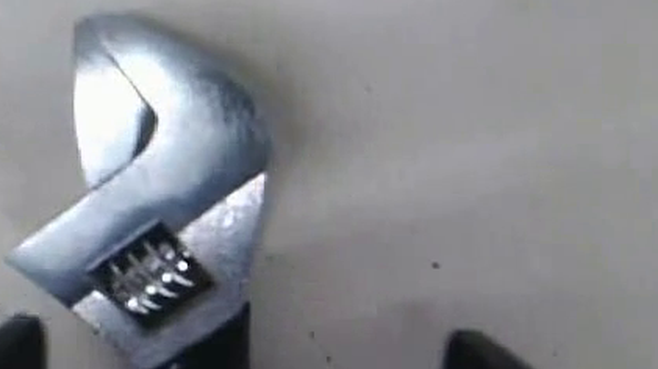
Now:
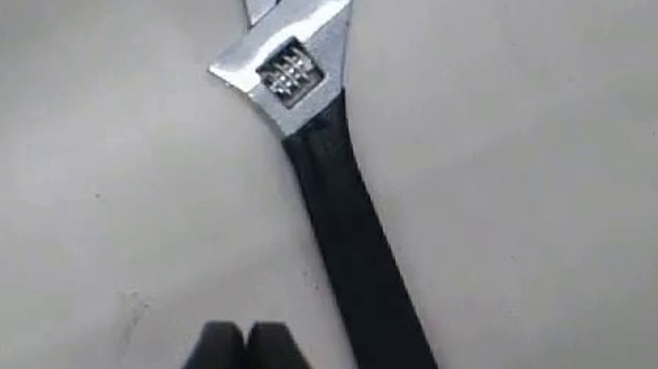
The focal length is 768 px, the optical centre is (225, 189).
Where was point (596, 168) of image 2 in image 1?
out of view
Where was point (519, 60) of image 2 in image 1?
out of view
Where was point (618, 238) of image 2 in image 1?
out of view
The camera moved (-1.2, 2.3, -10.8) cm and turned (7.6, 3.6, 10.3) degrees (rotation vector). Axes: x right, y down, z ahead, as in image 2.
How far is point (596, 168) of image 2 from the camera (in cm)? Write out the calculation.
Same point in image 1: out of view, so can't triangulate
Depth by eye ≈ 24.5 cm
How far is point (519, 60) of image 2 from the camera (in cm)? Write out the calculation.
Same point in image 1: out of view, so can't triangulate
Depth by eye ≈ 24.2 cm
